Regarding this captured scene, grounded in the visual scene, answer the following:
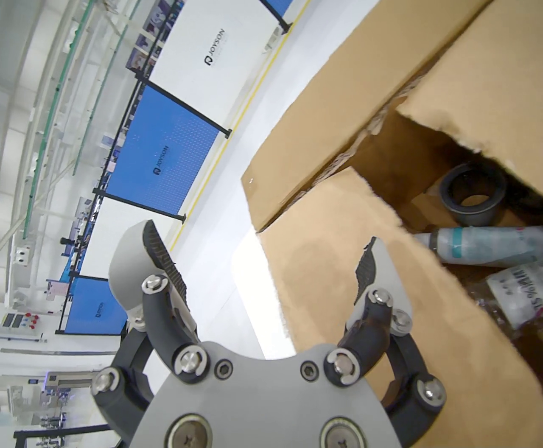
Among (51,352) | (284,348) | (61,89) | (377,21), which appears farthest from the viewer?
(61,89)

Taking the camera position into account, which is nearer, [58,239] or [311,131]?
[311,131]

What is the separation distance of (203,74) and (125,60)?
281.1 cm

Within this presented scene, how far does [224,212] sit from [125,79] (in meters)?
3.965

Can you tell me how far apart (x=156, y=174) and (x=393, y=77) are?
2950 mm

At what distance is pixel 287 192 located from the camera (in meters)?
0.224

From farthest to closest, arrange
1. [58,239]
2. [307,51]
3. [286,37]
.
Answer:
[58,239] > [286,37] > [307,51]

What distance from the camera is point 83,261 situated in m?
2.809

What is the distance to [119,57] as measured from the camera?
11.833 ft

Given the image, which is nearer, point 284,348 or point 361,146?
point 361,146

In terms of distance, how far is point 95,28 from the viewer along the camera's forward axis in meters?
3.316

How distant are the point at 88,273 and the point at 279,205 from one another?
3.828 metres

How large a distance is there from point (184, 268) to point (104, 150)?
347.2cm

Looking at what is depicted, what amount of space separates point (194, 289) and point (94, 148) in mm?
4034

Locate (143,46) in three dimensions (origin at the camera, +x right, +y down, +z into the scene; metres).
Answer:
(-2.325, -3.529, 3.673)

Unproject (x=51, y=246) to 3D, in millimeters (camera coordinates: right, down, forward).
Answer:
(-4699, 396, 4228)

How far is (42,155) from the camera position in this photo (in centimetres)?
385.0

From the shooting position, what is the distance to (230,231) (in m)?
1.969

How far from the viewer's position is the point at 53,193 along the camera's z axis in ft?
12.971

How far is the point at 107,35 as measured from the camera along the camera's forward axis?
3.430 metres

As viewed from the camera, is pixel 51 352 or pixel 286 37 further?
pixel 51 352

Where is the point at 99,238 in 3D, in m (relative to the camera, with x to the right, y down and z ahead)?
(-2.291, 0.143, 2.762)

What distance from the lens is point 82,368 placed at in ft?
10.568
